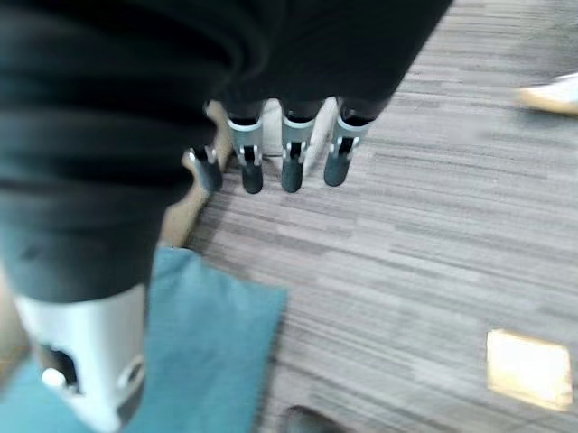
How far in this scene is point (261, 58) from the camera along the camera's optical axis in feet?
0.209

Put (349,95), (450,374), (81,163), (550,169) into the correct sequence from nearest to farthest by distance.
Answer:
(81,163) < (349,95) < (450,374) < (550,169)

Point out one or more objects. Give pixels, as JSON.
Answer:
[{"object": "blue cushion", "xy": [208, 353]}, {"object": "small yellowish square", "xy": [527, 370]}]

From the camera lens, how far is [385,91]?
0.284 ft

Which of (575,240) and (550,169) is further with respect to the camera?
(550,169)

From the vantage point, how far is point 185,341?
0.408 meters

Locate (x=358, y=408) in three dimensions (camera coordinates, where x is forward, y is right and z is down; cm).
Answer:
(51.3, 15.0, 32.0)

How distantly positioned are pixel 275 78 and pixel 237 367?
1.470ft

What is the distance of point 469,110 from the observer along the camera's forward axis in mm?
798

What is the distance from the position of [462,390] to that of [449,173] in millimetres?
485

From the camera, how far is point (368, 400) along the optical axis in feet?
1.693

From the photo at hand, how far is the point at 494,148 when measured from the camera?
2.380ft

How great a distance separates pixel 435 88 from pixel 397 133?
21.2 centimetres

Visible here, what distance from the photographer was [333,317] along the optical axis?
0.596m

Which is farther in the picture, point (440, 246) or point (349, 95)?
point (440, 246)

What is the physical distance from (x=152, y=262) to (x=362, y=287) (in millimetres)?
600

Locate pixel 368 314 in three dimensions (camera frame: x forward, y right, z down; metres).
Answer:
(0.587, 0.190, 0.173)

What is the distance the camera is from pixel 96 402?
0.066m
